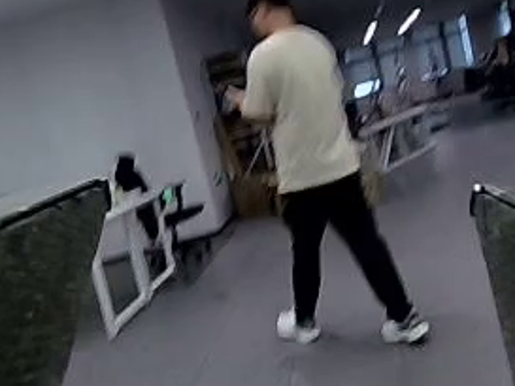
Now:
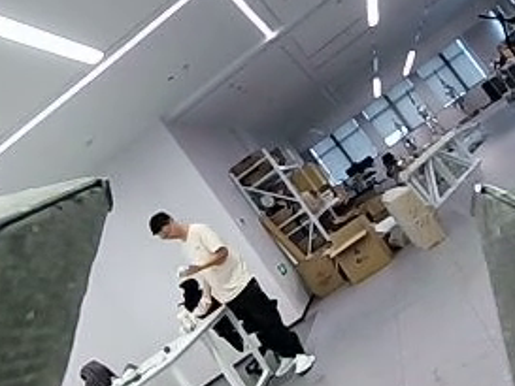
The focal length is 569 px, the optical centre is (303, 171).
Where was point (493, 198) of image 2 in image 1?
on the gripper
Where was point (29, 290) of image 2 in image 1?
on the gripper
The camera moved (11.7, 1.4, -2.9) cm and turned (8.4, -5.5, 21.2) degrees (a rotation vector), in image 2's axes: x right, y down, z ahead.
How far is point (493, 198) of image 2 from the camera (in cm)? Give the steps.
Same point in image 1: it moves with the camera, so can't triangulate
Depth ≈ 9.0 cm
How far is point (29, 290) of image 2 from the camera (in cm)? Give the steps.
Same point in image 1: it moves with the camera, so can't triangulate
Depth ≈ 7.4 cm
